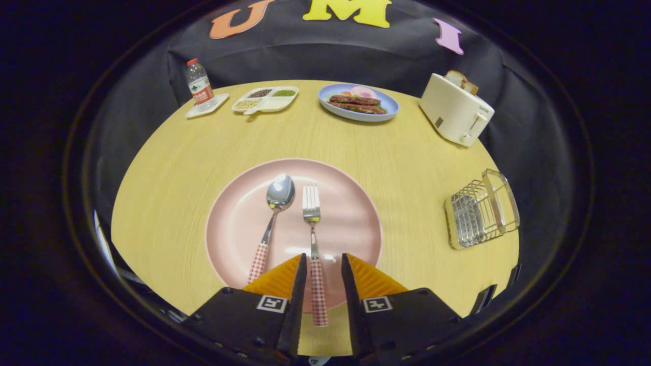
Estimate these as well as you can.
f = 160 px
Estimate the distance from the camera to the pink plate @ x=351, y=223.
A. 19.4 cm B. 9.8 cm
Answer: A
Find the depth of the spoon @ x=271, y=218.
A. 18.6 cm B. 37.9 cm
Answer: A
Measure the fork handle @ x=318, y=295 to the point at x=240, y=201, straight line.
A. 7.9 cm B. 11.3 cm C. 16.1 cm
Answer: C
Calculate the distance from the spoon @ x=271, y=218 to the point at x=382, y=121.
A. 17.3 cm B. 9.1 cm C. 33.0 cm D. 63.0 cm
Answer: C
